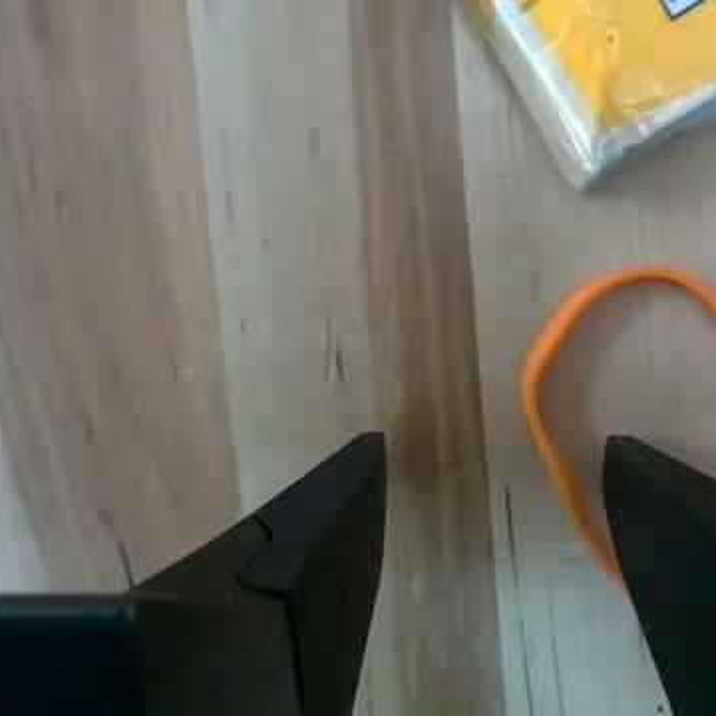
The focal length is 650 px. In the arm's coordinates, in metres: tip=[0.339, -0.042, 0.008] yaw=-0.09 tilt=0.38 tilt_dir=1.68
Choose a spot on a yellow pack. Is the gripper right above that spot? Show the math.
Yellow pack: at (623, 66)
Where the gripper would land: (494, 476)
Gap right in the picture: about 0.018 m
Gap up in the picture: about 0.060 m
Picture right, in the arm's axes = (cos(yaw), sin(yaw)) = (cos(-0.09), sin(-0.09)) = (0.996, -0.090)
Picture up, in the arm's axes = (-sin(yaw), cos(yaw)) = (0.090, 0.996)
Move = gap right * picture right + gap up * picture up = 0.018 * (0.996, -0.090) + 0.060 * (0.090, 0.996) = (0.023, 0.058) m
Goal = tip + move = (0.339, -0.042) + (0.023, 0.058) = (0.362, 0.016) m
Length of the move = sqrt(0.023^2 + 0.058^2) = 0.062 m
Lined up (within 0.02 m)? 0.062 >= 0.02, so no
